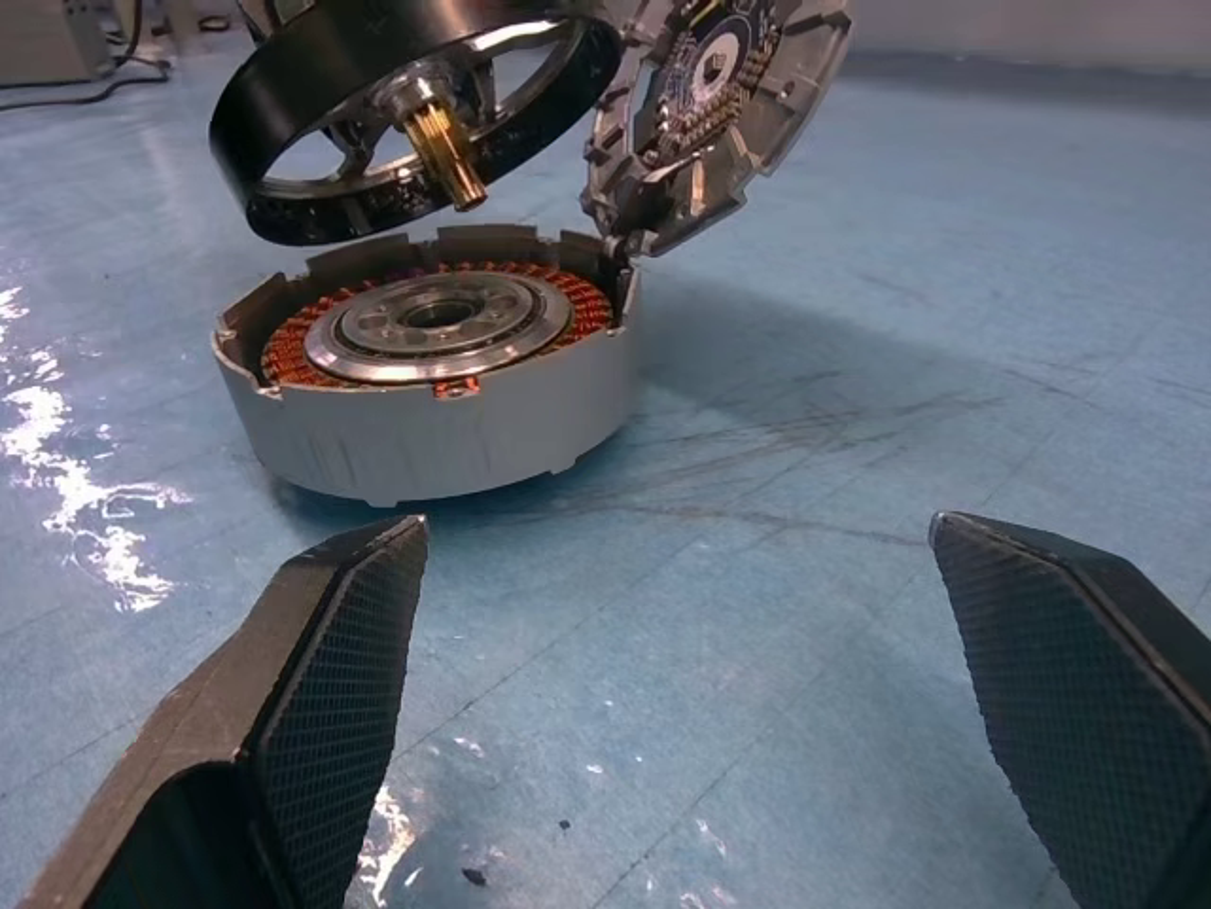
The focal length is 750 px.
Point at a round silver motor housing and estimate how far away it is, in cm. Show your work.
Pixel: (385, 445)
Edges: (232, 395), (634, 333)
Size in the image = sqrt((634 - 232)^2 + (395 - 333)^2) = 407 px
Real size: about 8.3 cm
Depth = focal length * real size / size in the image = 750 * 8.3 / 407 = 15.3 cm
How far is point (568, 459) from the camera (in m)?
0.151
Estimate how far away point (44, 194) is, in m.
0.396
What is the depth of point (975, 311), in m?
0.217
